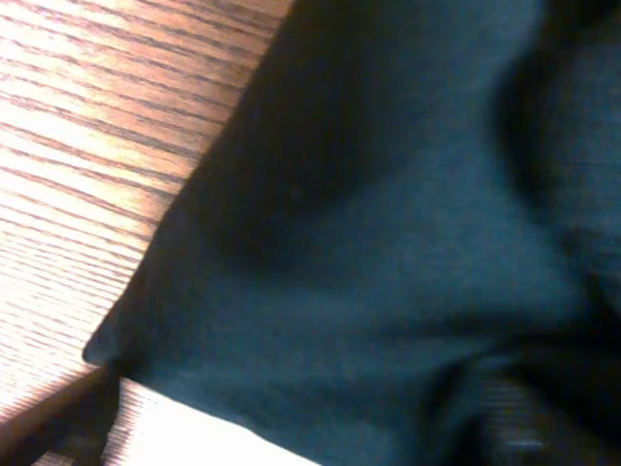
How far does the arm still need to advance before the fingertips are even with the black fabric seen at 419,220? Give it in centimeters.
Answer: 2.6 cm
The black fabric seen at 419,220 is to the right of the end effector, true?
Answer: yes
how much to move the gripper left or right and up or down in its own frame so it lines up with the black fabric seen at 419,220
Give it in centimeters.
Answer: 2.7 cm to the right; 2.8 cm up
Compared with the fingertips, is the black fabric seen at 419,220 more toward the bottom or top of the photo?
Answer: top
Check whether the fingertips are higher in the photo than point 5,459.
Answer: yes
